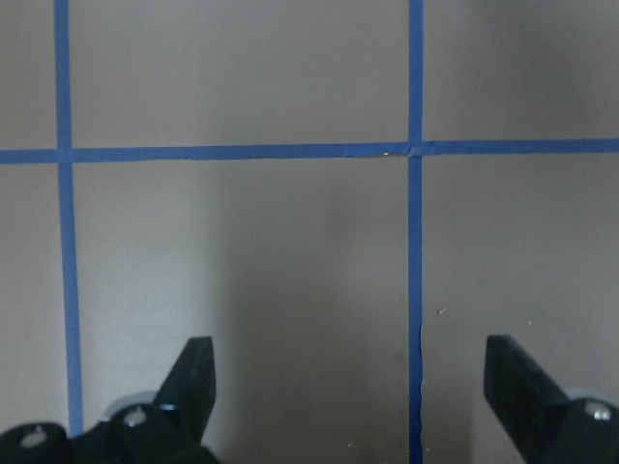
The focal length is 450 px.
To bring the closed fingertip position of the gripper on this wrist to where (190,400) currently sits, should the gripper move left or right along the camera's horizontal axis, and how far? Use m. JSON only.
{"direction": "left", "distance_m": 0.045}

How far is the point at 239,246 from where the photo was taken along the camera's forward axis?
0.322 meters

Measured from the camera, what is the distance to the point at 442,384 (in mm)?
328

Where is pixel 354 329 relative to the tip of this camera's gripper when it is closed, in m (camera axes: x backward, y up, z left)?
(-0.166, -0.032, -0.015)

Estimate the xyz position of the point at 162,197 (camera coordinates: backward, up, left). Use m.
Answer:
(-0.320, 0.023, 0.109)

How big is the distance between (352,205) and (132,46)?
0.191 m

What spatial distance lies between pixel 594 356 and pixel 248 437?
260 mm

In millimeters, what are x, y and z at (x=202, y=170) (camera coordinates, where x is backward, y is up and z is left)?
(-321, 42, 81)

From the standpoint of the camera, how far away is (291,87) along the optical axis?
32.3cm

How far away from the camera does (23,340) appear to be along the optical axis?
317 millimetres

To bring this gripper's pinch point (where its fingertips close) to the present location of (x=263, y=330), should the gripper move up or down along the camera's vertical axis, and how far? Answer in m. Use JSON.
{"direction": "down", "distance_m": 0.033}

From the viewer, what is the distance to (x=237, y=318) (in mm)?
322

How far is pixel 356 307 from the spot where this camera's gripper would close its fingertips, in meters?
0.168

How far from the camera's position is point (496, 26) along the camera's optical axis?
0.327m

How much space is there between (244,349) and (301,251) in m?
0.081

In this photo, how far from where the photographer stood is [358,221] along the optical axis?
325 millimetres

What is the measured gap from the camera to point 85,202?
1.046 ft

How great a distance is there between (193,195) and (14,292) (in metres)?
0.143

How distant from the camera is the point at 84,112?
318 mm

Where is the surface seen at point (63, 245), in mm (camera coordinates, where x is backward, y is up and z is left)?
(-319, -10, 179)
